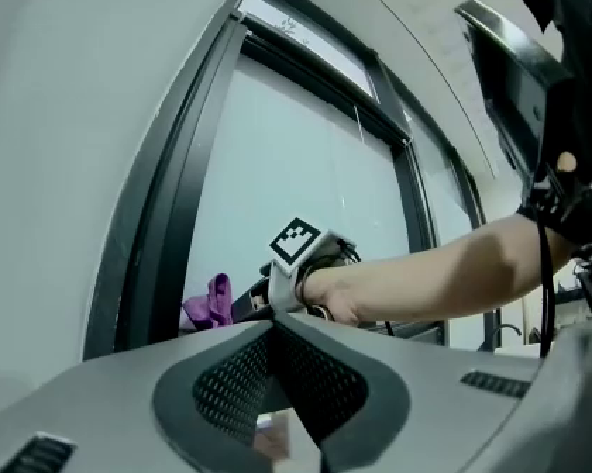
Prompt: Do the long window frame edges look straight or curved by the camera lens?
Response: They look curved, as with a wide-angle lens.

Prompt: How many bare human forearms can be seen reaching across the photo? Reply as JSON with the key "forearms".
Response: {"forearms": 1}

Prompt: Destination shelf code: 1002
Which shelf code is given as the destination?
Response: The destination shelf code is 1002.

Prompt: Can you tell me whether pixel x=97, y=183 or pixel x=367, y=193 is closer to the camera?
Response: pixel x=97, y=183

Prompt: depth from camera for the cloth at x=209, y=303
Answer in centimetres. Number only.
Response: 28.2

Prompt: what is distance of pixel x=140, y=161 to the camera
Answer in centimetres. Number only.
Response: 21.3

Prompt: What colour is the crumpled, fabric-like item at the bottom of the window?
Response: It is purple.

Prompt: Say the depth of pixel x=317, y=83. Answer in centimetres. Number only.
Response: 60.3

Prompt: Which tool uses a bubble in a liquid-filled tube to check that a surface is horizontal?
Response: A spirit level does this.

